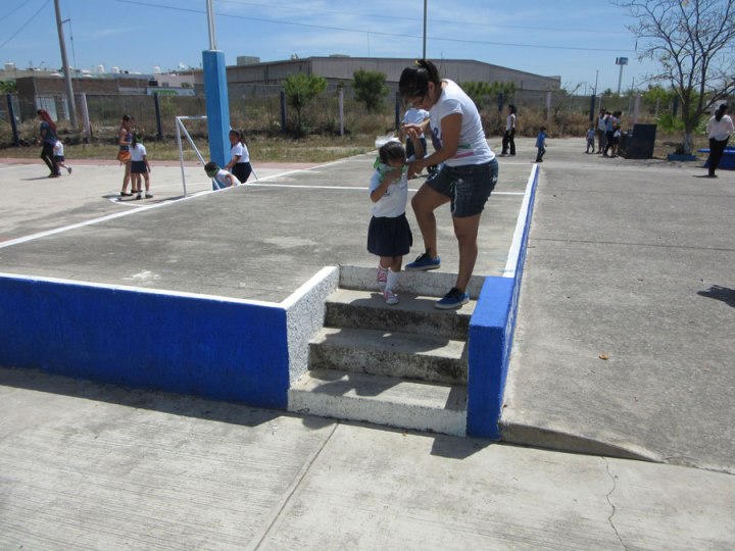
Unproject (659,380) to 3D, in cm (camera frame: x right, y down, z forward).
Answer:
(192, 69, 373)

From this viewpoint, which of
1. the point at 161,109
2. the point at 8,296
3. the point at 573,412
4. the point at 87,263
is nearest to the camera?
the point at 573,412

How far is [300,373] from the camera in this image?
3.81m

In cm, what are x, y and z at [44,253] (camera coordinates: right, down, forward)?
(-314, -21, 552)

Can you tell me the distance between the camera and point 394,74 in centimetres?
6219

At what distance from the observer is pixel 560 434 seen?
10.5ft

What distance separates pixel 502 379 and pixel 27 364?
11.7 ft

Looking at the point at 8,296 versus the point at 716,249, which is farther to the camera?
the point at 716,249

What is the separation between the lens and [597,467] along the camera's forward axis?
3.04m

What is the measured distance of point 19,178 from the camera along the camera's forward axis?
1503 centimetres

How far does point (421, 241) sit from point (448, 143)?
2.12 meters

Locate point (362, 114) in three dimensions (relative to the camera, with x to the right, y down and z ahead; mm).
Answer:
(-221, -7731, 27328)

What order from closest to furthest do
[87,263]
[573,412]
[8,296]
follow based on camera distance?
1. [573,412]
2. [8,296]
3. [87,263]

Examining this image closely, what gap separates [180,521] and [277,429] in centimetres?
89

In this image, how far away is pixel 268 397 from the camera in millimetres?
3754

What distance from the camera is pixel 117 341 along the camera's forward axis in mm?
4055

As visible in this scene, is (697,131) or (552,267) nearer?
(552,267)

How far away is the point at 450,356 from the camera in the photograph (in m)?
3.70

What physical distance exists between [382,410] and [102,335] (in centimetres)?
212

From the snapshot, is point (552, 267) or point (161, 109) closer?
point (552, 267)

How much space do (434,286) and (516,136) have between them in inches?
972

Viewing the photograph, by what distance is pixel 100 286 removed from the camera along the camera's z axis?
401cm

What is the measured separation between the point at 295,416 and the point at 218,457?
590 mm
